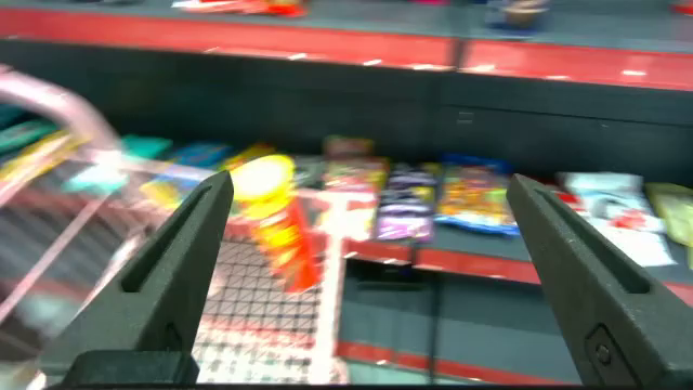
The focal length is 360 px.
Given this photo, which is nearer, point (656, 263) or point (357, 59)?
point (357, 59)

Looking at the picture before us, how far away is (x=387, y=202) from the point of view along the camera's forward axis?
795 millimetres

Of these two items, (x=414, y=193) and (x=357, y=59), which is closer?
(x=357, y=59)

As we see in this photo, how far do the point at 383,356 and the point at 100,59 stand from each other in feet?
3.554

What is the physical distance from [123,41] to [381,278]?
2.883 ft

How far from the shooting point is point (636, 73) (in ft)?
1.407

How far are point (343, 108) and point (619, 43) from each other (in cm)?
56.1

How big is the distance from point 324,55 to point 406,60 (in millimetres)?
112

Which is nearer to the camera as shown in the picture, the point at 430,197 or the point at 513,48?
the point at 513,48

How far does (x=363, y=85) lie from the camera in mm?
818

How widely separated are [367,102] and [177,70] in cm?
48.2

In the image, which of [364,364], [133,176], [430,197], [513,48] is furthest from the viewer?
[364,364]

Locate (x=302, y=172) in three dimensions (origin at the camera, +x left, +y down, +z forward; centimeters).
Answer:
(11.6, -6.6, 87.5)

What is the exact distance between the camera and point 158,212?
0.654 metres

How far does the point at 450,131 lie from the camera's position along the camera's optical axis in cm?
86.2

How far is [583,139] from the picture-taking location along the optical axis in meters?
0.820

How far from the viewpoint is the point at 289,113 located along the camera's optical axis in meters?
0.905

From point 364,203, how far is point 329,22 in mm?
390

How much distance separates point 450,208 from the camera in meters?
0.755

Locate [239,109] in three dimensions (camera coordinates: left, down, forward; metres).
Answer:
(0.287, -0.234, 0.923)

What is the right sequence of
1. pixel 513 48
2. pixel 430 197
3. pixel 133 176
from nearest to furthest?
pixel 513 48, pixel 133 176, pixel 430 197

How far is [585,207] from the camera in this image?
2.478 feet

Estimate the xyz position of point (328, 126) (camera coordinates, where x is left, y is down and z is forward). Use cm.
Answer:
(5.4, -18.8, 91.1)
